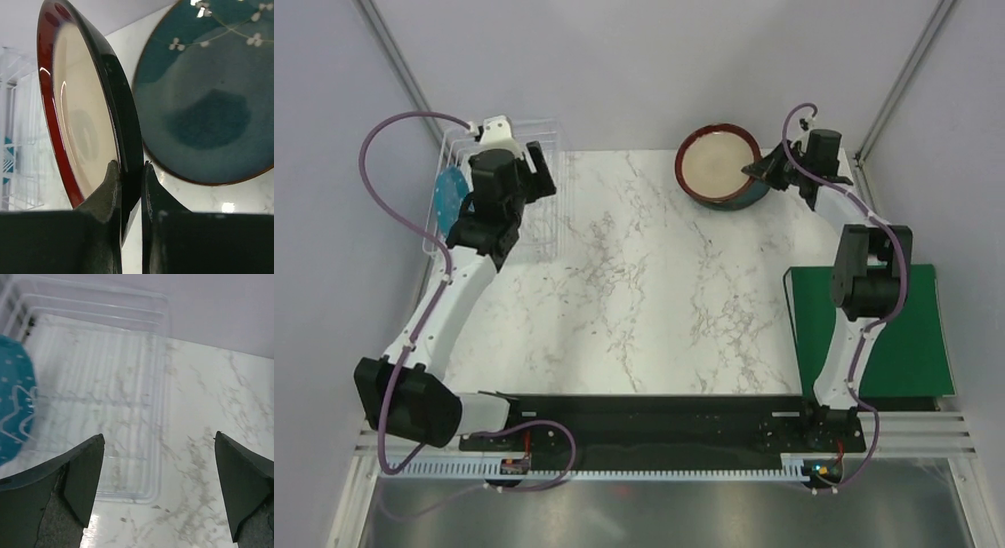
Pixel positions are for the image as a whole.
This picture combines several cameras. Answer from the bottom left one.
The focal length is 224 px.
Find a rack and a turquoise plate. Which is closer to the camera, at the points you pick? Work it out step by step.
Rack: pixel (158, 388), depth ~ 50.1 cm
Turquoise plate: pixel (1, 399), depth ~ 33.9 cm
Depths: 33.9 < 50.1
Closer to the camera: turquoise plate
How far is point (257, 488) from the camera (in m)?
0.083
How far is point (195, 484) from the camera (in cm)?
42.9
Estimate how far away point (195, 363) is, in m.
0.541
